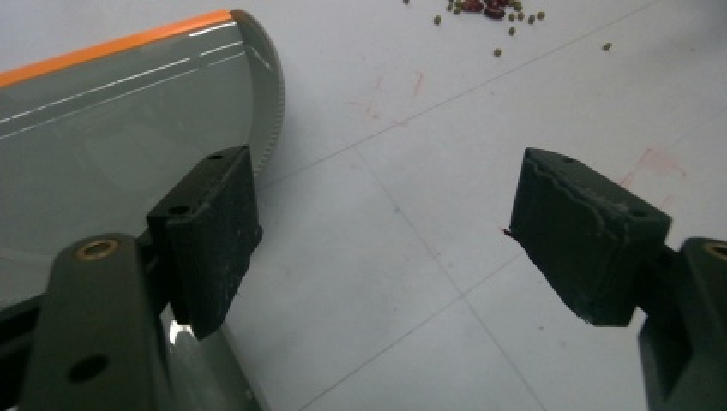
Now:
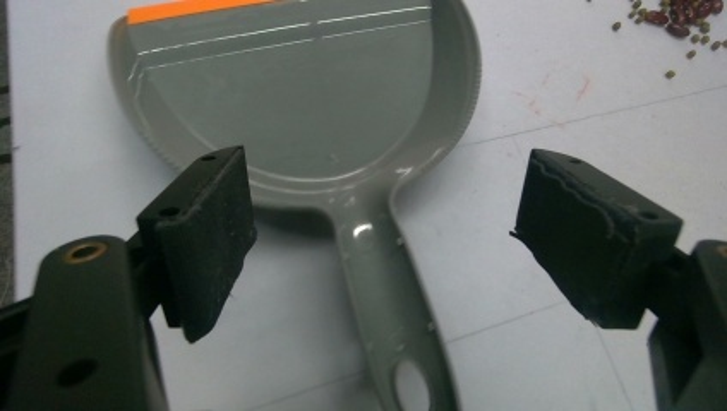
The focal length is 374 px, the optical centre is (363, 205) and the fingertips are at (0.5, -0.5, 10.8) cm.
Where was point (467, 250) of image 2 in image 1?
[323, 283]
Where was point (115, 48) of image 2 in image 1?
out of view
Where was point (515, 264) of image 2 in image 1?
[381, 283]
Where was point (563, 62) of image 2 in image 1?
[392, 63]
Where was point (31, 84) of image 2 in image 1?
out of view
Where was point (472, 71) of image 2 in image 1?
[276, 95]
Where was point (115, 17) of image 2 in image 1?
out of view
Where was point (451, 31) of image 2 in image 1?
[261, 58]
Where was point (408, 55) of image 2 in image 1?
[228, 91]
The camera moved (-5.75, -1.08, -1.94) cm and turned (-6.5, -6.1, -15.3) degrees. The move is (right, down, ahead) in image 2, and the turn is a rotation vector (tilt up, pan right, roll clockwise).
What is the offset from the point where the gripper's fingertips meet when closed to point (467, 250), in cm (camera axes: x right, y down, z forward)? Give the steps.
Match in image 1: (323, 283)
Lens distortion: small
Corrected for the turn = (323, 283) rotated by (6.5, 6.1, 15.3) degrees = (350, 232)
Disparity in x = 350 − 467 = -117 px
Pixels from centre = 350 − 363 = -13 px
Depth = (focal length × move right − pixels from centre × move ahead) ÷ disparity = (374 × (-5.75) − (-13) × (-1.94)) ÷ (-117) = (-2150.5 − 25.22) ÷ (-117) = -2175.72 ÷ (-117) = 18.6 cm
Right of the camera = (x − centre x) × depth ÷ focal length = (467 − 363) × 18.6 ÷ 374 = 5.2 cm
Down from the camera = (y − centre y) × depth ÷ focal length = (250 − 205) × 18.6 ÷ 374 = 2.2 cm
Offset = (right, down, depth) − fingertips = (5.2, 2.2, 18.6) − (0.5, -0.5, 10.8) = (4.7, 2.7, 7.8) cm
Would closing now pinch that exact spot? no
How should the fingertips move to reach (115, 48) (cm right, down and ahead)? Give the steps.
Match in image 1: out of view, so can't triangulate
Estimated depth ≈ 18.8 cm
Right of the camera ≈ -12.6 cm
Down from the camera ≈ -8.0 cm
Offset = (right, down, depth) − fingertips = (-12.6, -8.0, 18.8) − (0.5, -0.5, 10.8) = (-13.1, -7.5, 8.0) cm
Would closing now pinch that exact spot? no
